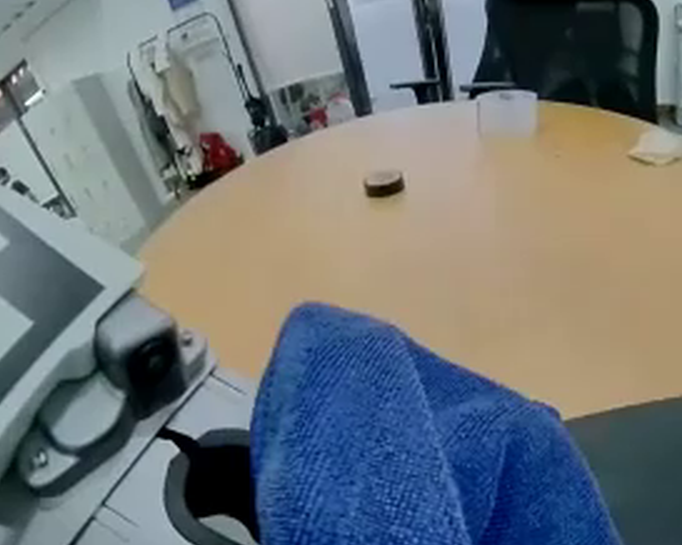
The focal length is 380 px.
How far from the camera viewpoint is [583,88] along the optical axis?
91.3 centimetres

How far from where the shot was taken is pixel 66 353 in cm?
9.6

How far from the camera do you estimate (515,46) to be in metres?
0.958

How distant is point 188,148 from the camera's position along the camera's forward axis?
3858 millimetres

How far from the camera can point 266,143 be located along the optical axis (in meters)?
3.755

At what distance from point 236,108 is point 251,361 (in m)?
4.014

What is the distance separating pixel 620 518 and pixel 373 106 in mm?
4363

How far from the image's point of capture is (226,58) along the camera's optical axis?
140.60 inches

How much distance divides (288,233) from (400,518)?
488 millimetres

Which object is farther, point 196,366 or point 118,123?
point 118,123

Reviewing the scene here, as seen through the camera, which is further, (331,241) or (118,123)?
(118,123)

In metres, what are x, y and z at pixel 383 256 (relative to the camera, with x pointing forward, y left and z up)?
(0.425, -0.047, 0.019)

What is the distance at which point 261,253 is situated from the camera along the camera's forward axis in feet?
1.666

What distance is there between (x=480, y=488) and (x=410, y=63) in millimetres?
4292

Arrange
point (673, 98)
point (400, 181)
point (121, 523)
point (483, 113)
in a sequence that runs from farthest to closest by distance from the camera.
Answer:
point (673, 98) → point (483, 113) → point (400, 181) → point (121, 523)

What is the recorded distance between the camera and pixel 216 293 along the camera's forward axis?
1.487 ft

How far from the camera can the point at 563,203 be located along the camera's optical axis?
1.427 ft

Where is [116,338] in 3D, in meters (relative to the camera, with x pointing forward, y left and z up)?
(0.103, 0.067, -0.017)

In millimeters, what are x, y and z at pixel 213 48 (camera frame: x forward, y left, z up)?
(3527, 1221, 2200)

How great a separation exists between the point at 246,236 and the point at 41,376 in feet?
1.613

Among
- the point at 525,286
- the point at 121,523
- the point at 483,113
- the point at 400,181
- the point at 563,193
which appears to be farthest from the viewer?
the point at 483,113

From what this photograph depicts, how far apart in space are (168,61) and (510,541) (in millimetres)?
4324

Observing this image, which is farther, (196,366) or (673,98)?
(673,98)
